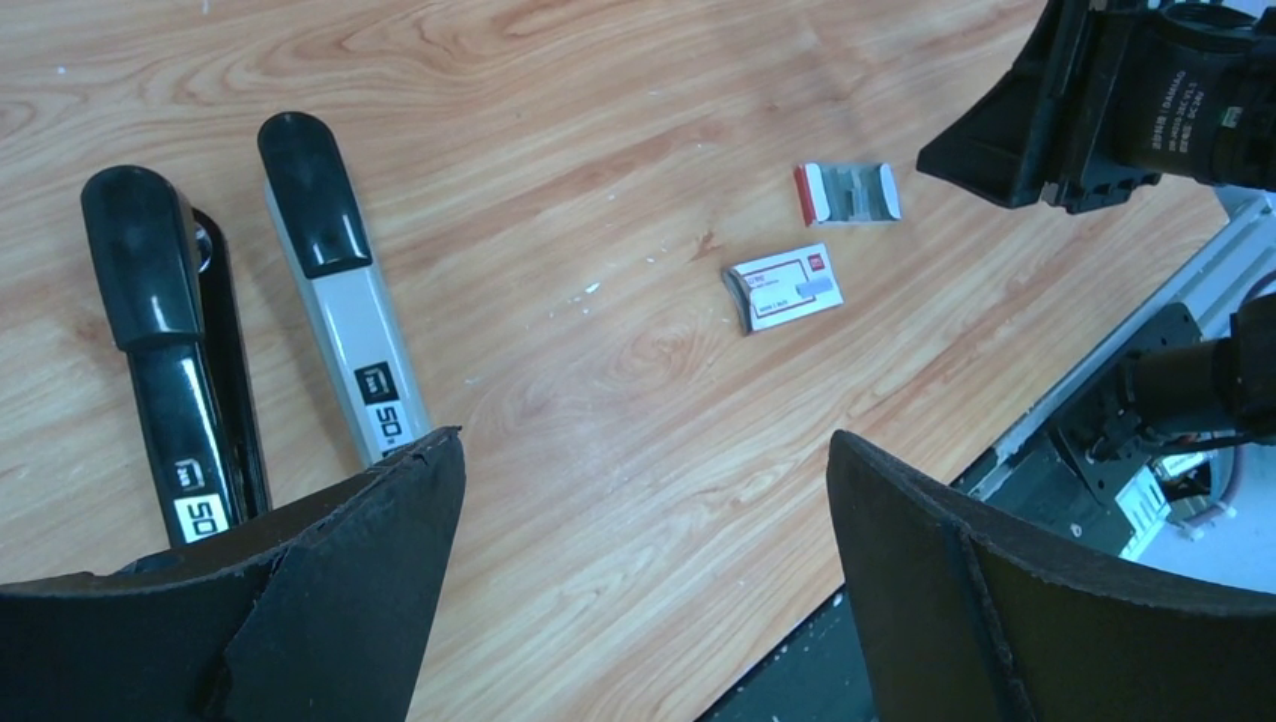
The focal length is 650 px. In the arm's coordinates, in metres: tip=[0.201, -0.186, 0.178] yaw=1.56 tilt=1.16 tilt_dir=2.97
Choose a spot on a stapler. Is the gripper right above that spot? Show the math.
Stapler: pixel (343, 309)
Where the gripper would land: (516, 486)
Error right in the image ≈ -0.079 m
Error up in the image ≈ 0.061 m
Image right, in the arm's axes = (cos(yaw), sin(yaw)) = (cos(1.56), sin(1.56)) = (0.011, 1.000)
Image up, in the arm's axes = (-sin(yaw), cos(yaw)) = (-1.000, 0.011)
Move = error right × image right + error up × image up = -0.079 × (0.011, 1.000) + 0.061 × (-1.000, 0.011) = (-0.062, -0.078) m
New position = tip + move = (0.201, -0.186) + (-0.062, -0.078) = (0.139, -0.264) m
Length of the move = √((-0.062)² + (-0.078)²) = 0.100 m
Lined up (within 0.02 m)? 0.100 ≥ 0.02, so no
